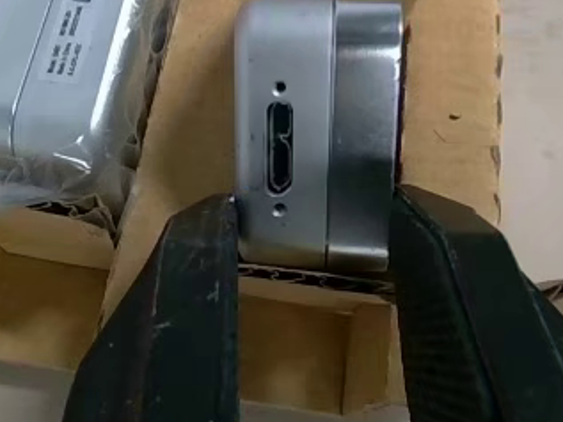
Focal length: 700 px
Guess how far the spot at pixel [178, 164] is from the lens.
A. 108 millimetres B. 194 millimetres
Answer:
A
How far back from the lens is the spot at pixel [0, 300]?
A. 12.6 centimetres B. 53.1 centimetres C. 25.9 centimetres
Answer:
A
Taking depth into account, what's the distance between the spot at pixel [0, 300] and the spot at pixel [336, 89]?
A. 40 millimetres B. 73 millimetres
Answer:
B
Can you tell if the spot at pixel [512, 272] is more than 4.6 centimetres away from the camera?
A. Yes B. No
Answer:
A
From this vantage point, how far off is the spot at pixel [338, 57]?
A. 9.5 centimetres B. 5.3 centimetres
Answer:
A
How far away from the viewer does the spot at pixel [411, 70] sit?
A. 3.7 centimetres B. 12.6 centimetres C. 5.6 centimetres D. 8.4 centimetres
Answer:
B
